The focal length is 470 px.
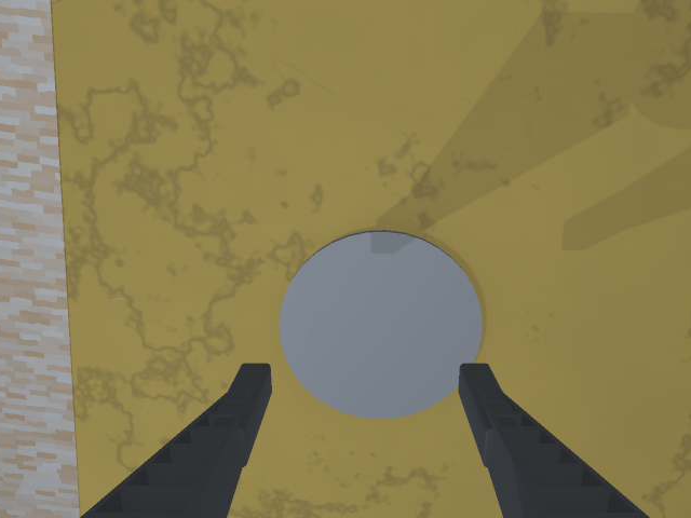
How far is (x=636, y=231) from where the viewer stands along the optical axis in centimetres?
21.8

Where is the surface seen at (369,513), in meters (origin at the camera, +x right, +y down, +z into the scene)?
(0.014, 0.148, 0.272)

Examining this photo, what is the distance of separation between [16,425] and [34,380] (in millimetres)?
169

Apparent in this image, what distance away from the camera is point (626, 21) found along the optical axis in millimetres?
195

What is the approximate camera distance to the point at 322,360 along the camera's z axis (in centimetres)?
24.2

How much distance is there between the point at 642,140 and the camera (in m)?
0.207

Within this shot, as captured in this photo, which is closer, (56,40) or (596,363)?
(56,40)

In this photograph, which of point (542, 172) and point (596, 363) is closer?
point (542, 172)

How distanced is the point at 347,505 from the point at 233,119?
220mm

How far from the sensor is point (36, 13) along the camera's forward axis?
109.5cm

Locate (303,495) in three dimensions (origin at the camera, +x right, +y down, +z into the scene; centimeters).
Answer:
(-2.4, 13.6, 27.1)

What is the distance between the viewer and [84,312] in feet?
0.811

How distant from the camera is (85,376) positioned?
0.845 ft

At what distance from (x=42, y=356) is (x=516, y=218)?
1.476 meters

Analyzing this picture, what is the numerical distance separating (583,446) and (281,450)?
6.57 inches

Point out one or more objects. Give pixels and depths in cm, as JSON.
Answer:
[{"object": "coaster", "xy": [380, 324], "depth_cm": 23.5}]

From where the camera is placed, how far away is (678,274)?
223mm

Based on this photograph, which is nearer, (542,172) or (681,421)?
(542,172)
